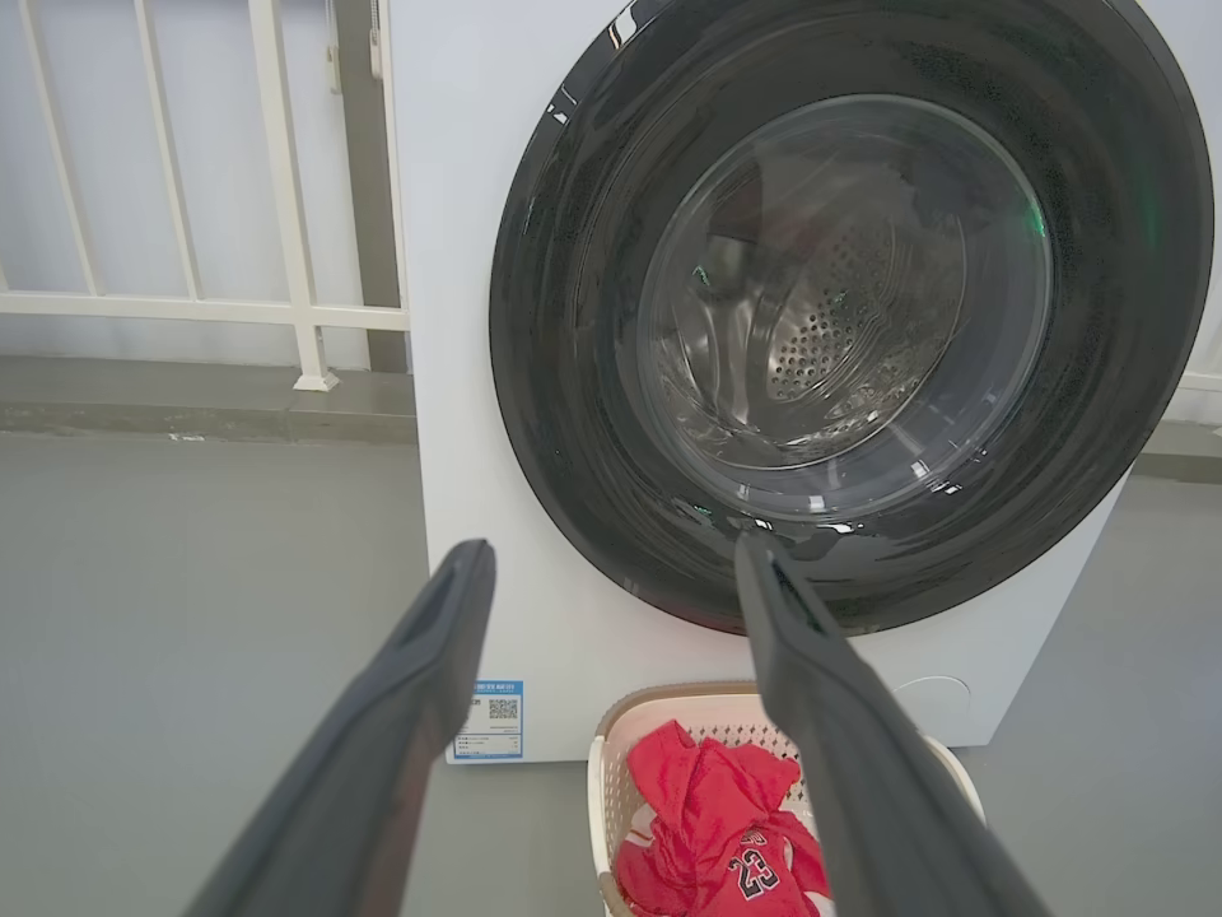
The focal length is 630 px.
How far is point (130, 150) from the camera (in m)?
1.047
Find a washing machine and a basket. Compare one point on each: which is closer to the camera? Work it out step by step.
Washing machine: pixel (819, 233), depth ≈ 43.0 cm
Basket: pixel (717, 708), depth ≈ 56.4 cm
Compare the depths: 43.0 < 56.4
Closer: washing machine
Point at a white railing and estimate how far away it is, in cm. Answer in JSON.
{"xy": [298, 313], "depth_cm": 115.7}
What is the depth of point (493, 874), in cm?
52.4
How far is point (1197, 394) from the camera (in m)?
1.404
